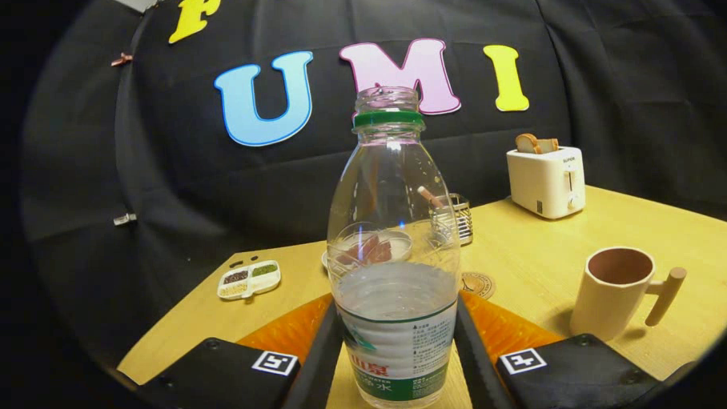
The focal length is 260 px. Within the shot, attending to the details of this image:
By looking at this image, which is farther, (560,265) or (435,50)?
(435,50)

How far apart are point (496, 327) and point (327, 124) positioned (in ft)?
2.381

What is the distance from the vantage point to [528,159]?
508 millimetres

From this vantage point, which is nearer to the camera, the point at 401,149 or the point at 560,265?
the point at 401,149

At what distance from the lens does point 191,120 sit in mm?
674

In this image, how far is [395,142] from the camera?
0.103 meters

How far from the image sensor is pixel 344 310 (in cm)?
10.8

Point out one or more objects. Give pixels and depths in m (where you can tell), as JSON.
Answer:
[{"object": "divided snack dish", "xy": [248, 279], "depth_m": 0.507}, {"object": "wooden handle", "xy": [668, 296]}, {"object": "white toaster", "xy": [546, 182], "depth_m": 0.464}, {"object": "light wooden table", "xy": [548, 263], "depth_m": 0.344}]

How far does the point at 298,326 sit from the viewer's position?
10.7cm

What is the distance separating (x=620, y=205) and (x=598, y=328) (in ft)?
1.636

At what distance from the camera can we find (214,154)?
0.708m

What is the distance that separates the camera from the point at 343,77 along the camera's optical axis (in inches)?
27.19

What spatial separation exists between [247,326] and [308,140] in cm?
57.3

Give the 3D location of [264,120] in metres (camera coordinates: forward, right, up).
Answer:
(0.698, -0.299, 0.273)

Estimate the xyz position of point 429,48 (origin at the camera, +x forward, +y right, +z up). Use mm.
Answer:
(684, 194, 576)

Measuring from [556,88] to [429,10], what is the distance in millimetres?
616

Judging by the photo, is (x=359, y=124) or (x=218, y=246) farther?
(x=218, y=246)

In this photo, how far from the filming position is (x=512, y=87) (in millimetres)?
731
